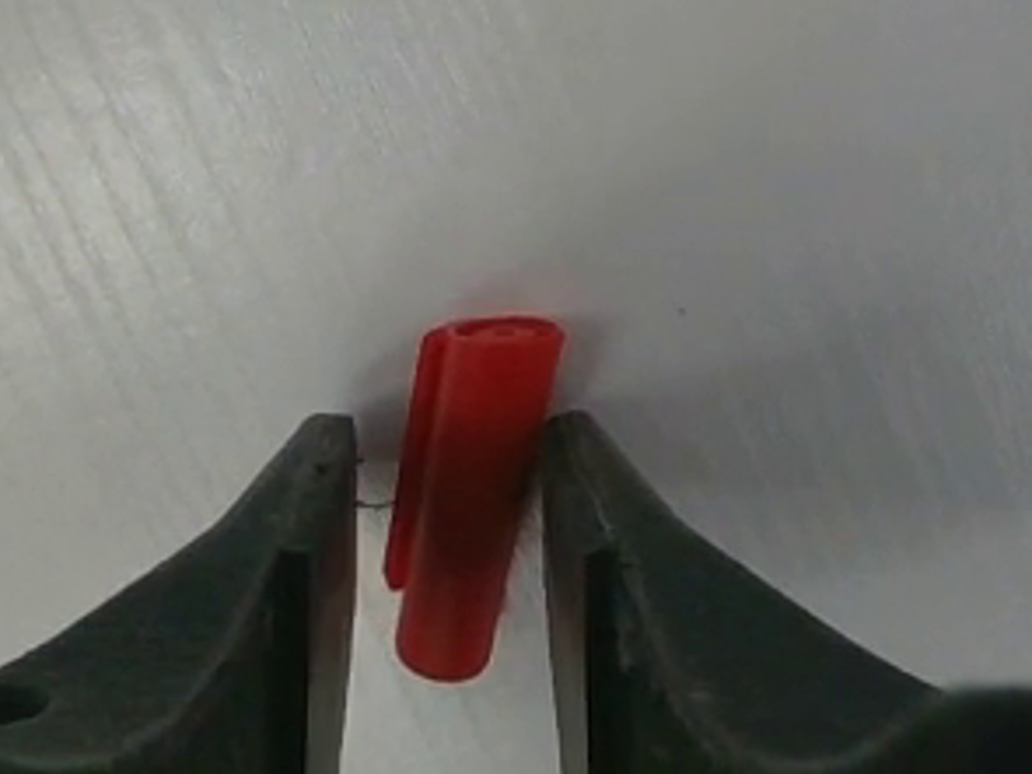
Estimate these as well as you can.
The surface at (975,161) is 0 millimetres above the tabletop.
